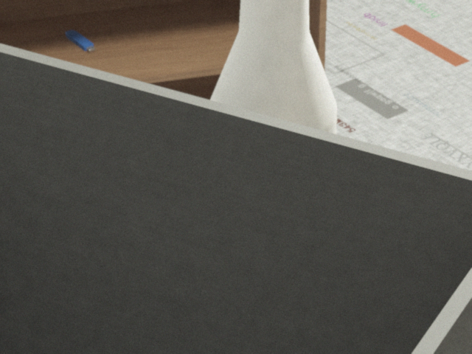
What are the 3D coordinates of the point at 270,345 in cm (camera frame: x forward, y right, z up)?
(69.2, 1.4, -6.7)

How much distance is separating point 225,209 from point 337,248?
48mm

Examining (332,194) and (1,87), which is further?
(1,87)

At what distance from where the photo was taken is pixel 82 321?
2.420ft

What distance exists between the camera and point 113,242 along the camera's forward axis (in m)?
0.705

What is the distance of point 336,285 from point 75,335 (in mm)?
139

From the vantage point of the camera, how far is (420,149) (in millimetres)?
2266

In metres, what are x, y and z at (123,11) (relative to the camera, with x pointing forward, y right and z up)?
(1.930, -0.125, 0.185)

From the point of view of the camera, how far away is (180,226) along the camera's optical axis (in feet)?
2.241

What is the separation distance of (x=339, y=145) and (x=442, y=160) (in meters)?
1.634

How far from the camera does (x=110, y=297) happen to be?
2.369 ft

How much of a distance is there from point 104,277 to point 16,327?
6.4cm

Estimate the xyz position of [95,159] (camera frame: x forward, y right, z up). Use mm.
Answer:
(687, -56, 7)

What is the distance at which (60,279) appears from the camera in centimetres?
73.1

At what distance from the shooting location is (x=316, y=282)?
66.4 centimetres

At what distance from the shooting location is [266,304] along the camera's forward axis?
68.2 cm

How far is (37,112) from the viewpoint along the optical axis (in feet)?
2.263

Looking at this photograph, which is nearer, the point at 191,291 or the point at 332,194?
the point at 332,194

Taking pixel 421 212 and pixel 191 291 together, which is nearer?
pixel 421 212

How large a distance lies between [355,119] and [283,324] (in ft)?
5.444

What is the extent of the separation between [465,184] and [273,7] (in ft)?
0.608
